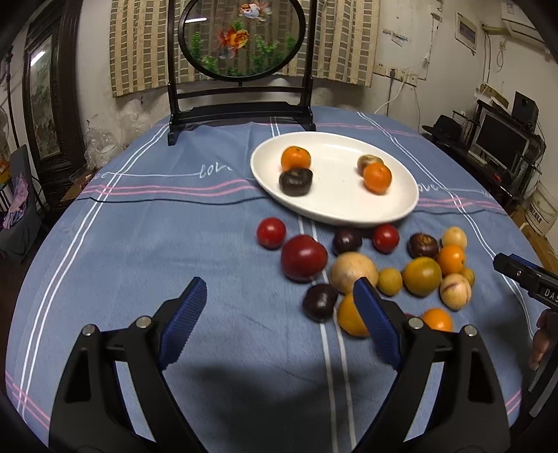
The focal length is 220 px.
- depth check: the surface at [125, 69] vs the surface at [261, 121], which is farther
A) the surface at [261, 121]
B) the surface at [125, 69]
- B) the surface at [125, 69]
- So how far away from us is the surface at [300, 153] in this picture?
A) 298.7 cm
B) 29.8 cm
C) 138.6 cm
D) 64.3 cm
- B) 29.8 cm
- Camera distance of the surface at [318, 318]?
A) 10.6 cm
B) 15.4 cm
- B) 15.4 cm
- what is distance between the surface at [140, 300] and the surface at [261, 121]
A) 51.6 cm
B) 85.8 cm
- A) 51.6 cm
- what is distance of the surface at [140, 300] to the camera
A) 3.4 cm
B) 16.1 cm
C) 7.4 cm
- B) 16.1 cm
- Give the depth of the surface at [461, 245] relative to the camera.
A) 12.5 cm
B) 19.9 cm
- B) 19.9 cm
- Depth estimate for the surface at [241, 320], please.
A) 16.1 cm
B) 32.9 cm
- A) 16.1 cm
